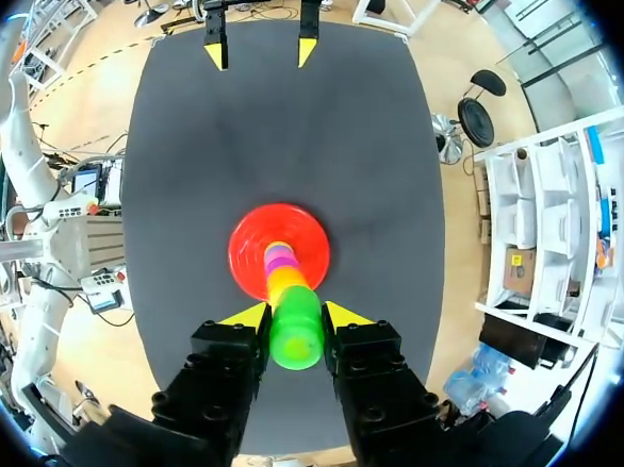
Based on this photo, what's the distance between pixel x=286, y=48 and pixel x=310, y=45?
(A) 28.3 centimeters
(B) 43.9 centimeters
A
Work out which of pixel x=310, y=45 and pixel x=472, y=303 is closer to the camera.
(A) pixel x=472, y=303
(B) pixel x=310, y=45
B
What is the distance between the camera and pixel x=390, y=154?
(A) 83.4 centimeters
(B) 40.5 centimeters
B
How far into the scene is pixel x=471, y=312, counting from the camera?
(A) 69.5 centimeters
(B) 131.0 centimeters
B
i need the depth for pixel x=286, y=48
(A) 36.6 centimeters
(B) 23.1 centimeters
A
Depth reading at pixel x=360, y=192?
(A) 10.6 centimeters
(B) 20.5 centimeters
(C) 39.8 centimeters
C
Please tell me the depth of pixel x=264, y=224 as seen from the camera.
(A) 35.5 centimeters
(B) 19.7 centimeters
A
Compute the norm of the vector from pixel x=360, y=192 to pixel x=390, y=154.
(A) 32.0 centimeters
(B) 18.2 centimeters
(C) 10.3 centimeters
C
